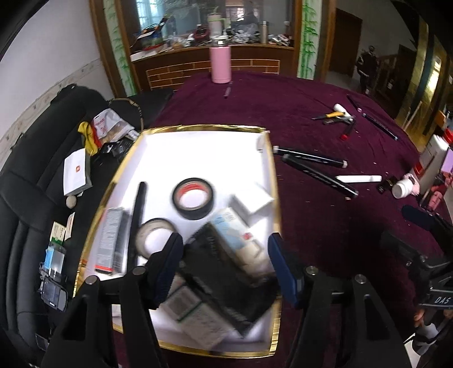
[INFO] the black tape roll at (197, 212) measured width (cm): 5.7
